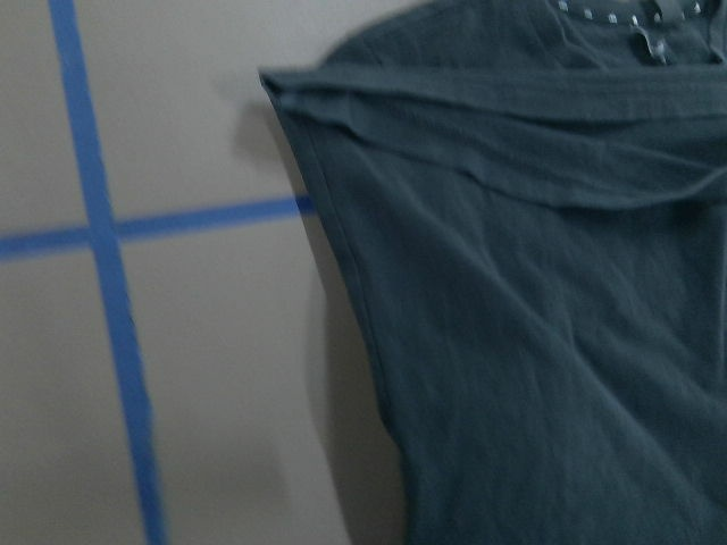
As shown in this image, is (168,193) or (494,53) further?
(494,53)

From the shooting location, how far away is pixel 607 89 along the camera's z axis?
32.2 cm

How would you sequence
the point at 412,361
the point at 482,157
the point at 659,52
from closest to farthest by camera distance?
1. the point at 412,361
2. the point at 482,157
3. the point at 659,52

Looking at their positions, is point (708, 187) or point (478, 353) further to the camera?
point (708, 187)

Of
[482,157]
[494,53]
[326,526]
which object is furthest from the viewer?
[494,53]

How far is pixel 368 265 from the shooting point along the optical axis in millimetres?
237

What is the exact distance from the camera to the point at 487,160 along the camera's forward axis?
0.273m

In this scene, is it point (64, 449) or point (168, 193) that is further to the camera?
point (168, 193)

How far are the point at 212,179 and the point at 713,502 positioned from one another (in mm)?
294

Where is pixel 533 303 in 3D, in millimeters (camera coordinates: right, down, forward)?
(82, 14, 256)

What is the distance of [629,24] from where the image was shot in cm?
35.3

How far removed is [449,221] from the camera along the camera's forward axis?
9.92 inches

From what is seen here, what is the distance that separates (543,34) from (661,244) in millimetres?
143

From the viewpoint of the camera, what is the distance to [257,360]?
0.706 feet

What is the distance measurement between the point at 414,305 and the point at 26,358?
0.499 feet

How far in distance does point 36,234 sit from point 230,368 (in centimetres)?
8.9

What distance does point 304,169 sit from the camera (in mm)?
241

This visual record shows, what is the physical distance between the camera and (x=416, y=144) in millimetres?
261

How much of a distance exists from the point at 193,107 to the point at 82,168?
5.4cm

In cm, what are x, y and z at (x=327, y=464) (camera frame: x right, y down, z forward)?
(-1.5, 7.6, 21.3)

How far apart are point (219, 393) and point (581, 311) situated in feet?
0.590

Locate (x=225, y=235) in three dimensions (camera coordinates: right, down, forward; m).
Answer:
(-0.059, -0.017, 0.224)

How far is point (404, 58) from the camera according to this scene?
27.6 cm
